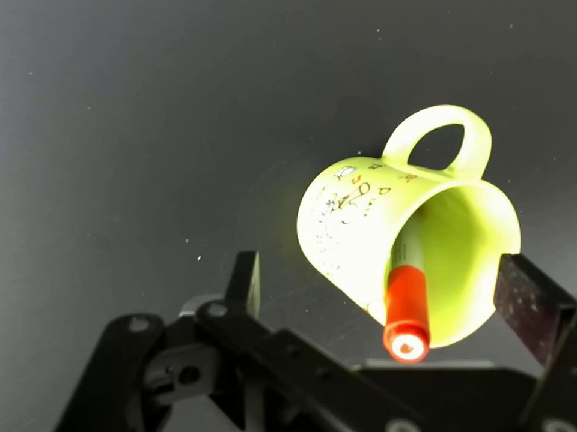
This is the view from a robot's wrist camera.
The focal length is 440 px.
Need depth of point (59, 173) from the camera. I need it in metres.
Around 0.227 metres.
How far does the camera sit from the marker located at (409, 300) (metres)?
It's 0.189 metres away.
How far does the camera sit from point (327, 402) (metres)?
Point (327, 402) sits about 0.076 metres away.
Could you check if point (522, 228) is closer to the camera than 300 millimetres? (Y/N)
N
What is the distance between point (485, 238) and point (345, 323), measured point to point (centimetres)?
12.8 centimetres
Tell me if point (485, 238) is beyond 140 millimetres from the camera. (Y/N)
Y
